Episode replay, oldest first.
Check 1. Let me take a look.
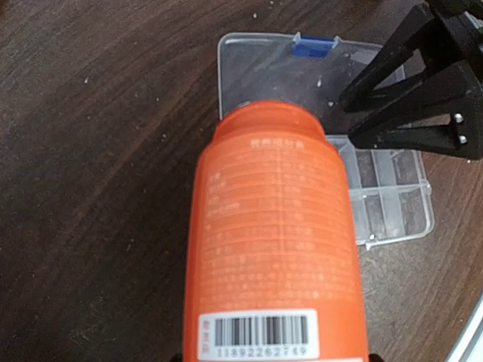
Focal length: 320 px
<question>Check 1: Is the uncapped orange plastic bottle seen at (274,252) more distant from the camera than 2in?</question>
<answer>yep</answer>
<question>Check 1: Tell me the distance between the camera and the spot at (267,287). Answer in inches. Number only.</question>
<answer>2.6</answer>
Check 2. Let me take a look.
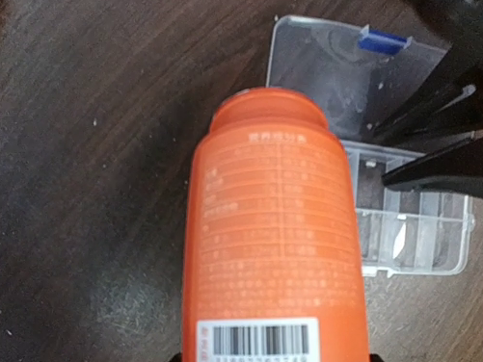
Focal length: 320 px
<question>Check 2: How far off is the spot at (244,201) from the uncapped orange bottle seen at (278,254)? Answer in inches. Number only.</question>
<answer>0.6</answer>
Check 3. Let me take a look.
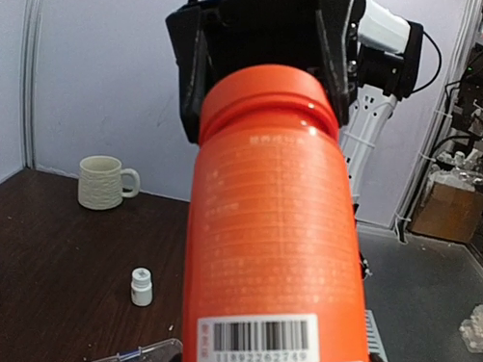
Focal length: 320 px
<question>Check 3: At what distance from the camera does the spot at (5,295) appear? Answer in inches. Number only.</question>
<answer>14.6</answer>
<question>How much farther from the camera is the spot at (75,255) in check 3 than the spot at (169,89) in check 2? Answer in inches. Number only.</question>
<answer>12.0</answer>
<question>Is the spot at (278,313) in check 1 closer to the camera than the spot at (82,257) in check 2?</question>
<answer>yep</answer>
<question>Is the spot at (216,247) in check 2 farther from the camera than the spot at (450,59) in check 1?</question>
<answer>nope</answer>
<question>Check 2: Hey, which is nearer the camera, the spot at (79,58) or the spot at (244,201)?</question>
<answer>spot at (244,201)</answer>
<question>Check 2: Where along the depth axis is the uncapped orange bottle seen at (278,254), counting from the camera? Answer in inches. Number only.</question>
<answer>2.7</answer>
